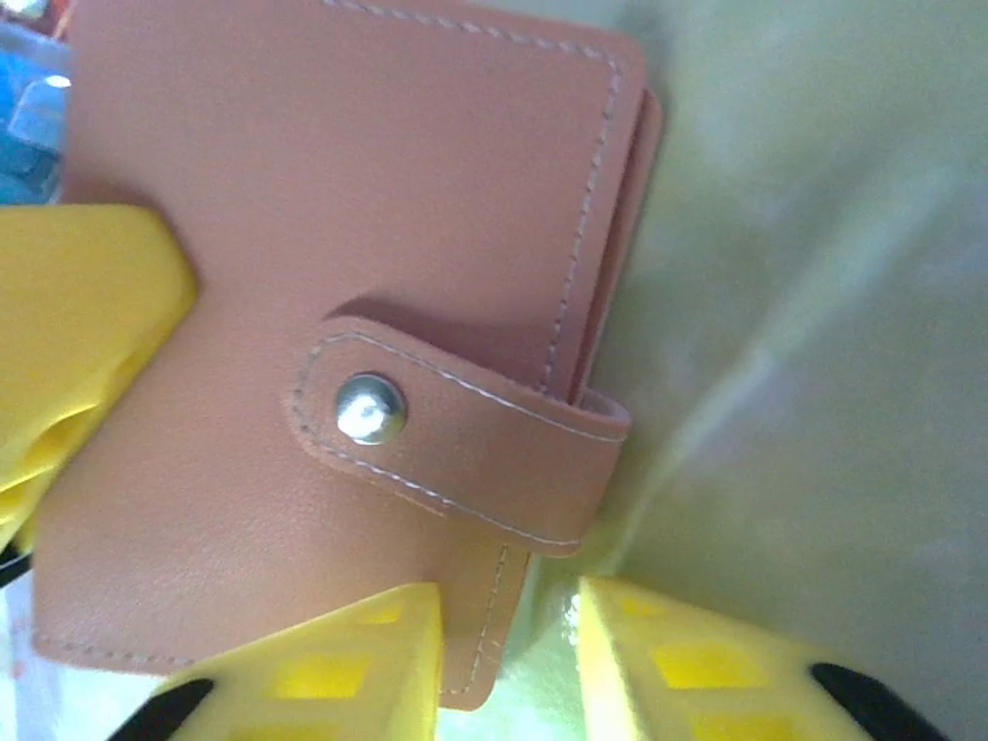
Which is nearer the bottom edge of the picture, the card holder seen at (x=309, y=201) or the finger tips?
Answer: the finger tips
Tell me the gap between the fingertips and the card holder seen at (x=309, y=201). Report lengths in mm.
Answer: around 67 mm
